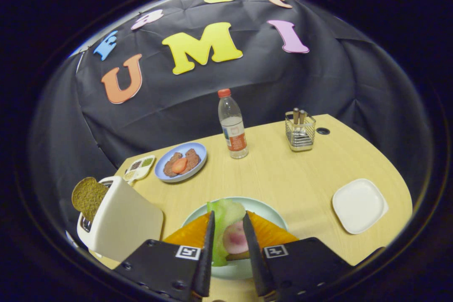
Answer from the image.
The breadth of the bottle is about 6 cm.
